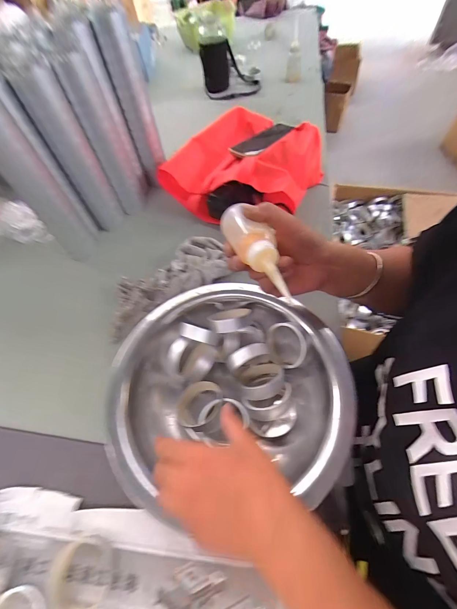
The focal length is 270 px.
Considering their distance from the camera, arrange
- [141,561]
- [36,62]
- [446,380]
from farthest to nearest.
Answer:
[36,62] > [141,561] > [446,380]

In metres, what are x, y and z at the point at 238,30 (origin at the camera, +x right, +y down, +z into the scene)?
(0.031, -0.890, 0.868)

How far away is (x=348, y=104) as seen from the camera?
1.450 m

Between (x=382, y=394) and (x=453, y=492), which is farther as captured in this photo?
(x=382, y=394)

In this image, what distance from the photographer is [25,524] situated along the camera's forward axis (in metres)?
0.332

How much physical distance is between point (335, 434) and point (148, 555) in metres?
0.257

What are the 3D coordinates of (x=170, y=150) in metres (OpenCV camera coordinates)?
(-0.259, -0.684, 1.192)

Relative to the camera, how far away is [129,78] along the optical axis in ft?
1.717

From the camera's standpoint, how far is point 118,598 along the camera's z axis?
290mm

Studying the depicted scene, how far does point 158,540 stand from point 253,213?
0.389 metres

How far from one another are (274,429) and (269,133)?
60.1 cm

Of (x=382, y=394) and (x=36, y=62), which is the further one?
(x=36, y=62)

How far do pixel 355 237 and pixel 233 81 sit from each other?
68.3cm

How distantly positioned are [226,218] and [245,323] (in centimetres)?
14.6

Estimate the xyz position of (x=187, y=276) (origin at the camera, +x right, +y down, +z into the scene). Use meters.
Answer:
(-0.076, -0.052, 0.494)

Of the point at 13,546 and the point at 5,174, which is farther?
the point at 5,174

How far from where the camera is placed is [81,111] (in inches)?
18.50

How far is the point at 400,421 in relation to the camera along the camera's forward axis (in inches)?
10.47

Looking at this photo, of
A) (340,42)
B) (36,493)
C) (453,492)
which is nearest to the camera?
(453,492)

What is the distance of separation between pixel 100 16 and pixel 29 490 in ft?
2.428

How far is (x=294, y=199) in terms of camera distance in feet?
1.623

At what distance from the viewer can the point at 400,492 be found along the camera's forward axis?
0.868ft

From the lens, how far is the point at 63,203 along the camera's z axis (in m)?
0.505
